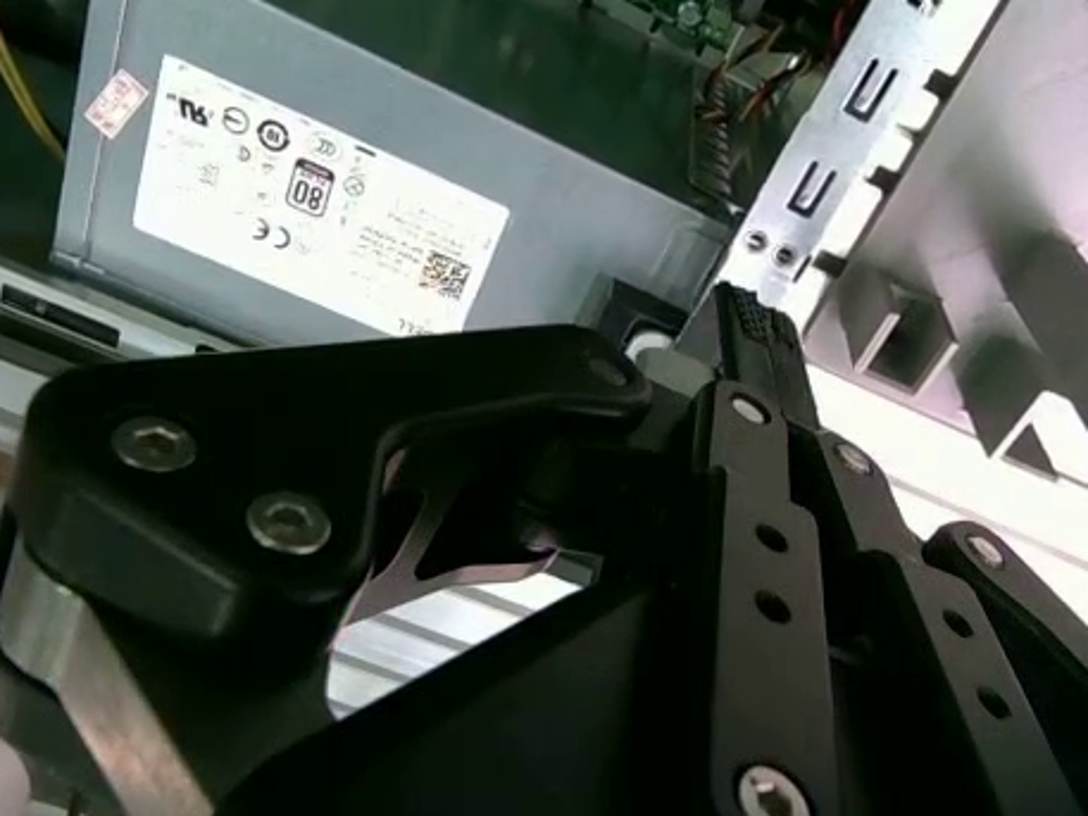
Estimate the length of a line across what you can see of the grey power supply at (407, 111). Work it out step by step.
Actual size: about 16.7 cm
Edges: (73, 138), (695, 89)
Size in the image = sqrt((695 - 73)^2 + (138 - 89)^2) = 624 px
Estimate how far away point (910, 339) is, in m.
0.372
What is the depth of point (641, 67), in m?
0.290
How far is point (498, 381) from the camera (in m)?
0.106
